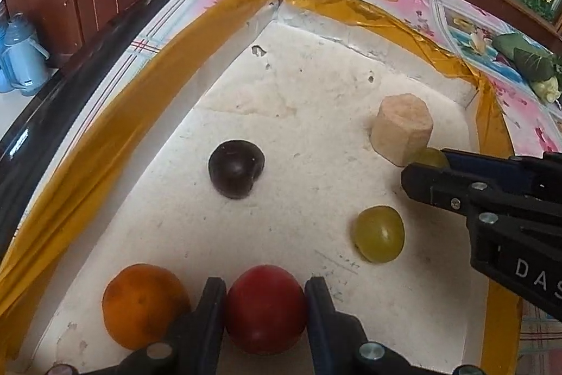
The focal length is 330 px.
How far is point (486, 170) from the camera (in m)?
0.138
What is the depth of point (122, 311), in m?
0.096
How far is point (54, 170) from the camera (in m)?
0.147
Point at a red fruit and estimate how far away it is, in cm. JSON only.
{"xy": [266, 308], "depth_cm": 10.3}
